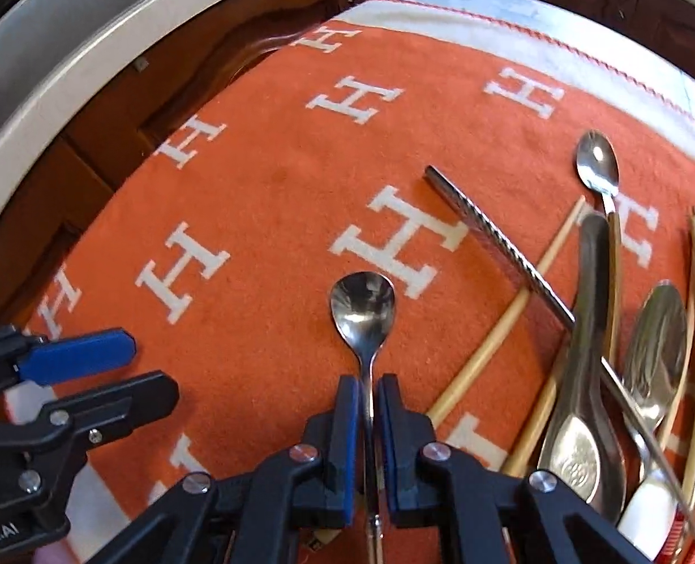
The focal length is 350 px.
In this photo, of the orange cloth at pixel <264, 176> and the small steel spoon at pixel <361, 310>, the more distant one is the orange cloth.
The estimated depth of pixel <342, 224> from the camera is 15.9 cm.
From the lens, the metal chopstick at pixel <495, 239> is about 13.5 cm away.
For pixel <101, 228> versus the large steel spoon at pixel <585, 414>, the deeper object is pixel <101, 228>.
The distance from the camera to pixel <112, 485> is 12.3 cm.
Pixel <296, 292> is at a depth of 14.9 cm.
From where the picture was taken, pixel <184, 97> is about 28.7 cm away.
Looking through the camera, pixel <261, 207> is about 17.3 cm away.
